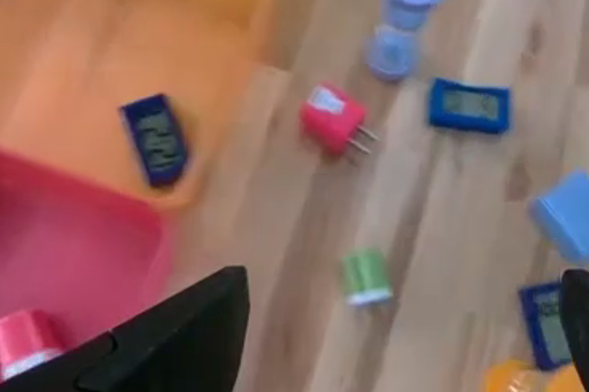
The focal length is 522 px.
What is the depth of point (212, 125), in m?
0.387
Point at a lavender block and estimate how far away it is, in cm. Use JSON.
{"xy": [578, 218], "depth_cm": 37.6}
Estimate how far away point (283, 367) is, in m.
0.355
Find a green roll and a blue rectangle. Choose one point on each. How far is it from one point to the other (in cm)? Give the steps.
Green roll: pixel (364, 277), depth ≈ 34.6 cm
Blue rectangle: pixel (471, 106), depth ≈ 40.4 cm
Offset across the image ≈ 15.0 cm
Depth offset = 40.4 - 34.6 = 5.8 cm
Total distance = √(offset across the image² + depth offset²) = √(15.0² + 5.8²) = 16.1 cm
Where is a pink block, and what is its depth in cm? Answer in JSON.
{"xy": [332, 120], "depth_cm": 36.5}
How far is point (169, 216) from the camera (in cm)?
37.0
